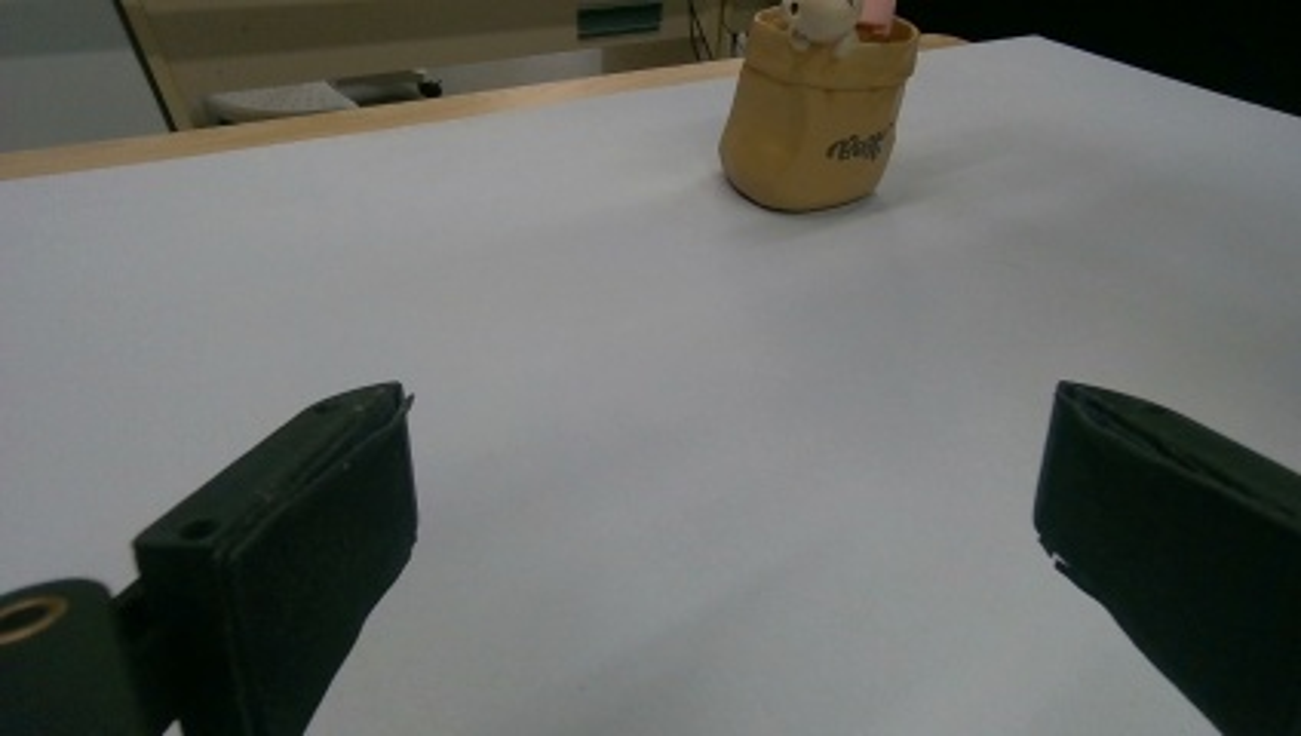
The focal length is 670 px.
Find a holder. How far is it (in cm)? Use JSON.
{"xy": [820, 124], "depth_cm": 29.4}
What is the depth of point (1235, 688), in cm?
6.9
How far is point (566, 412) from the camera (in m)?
0.214
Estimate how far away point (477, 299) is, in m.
0.257
